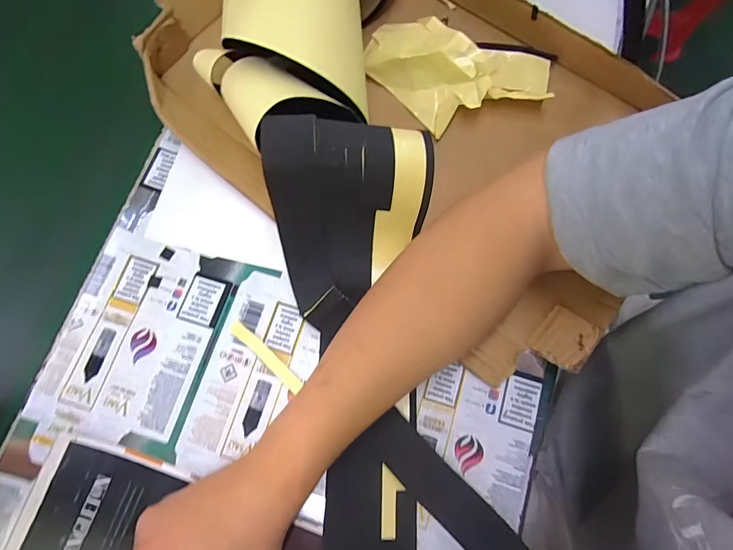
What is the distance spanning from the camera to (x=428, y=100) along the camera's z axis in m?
0.360

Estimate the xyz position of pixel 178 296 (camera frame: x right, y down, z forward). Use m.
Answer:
(-0.156, 0.018, 0.331)

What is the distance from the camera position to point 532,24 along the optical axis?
0.356 metres

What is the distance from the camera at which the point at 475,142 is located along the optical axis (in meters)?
0.360

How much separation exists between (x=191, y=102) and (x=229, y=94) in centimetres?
7.3

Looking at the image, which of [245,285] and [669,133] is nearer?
[669,133]

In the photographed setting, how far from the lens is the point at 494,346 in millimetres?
313

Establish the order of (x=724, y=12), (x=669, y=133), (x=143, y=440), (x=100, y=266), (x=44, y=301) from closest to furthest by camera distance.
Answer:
(x=669, y=133) → (x=143, y=440) → (x=100, y=266) → (x=44, y=301) → (x=724, y=12)

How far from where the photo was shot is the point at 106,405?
30.7 cm

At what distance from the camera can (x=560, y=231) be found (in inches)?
9.90

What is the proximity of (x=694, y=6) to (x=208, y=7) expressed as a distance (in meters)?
1.429

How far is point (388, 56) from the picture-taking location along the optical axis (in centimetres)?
35.2

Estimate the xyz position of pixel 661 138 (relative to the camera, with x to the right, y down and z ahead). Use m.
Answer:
(0.163, -0.075, 0.222)

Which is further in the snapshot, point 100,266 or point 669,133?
point 100,266

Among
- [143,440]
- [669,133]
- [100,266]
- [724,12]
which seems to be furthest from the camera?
[724,12]

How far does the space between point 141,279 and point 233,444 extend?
0.511 ft

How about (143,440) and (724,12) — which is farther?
(724,12)

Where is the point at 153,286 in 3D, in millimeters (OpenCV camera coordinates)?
(-178, 10, 333)

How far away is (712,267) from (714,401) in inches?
3.87

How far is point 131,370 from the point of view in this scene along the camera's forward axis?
0.314 meters

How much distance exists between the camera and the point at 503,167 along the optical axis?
1.189 ft

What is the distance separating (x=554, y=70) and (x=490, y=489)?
363mm
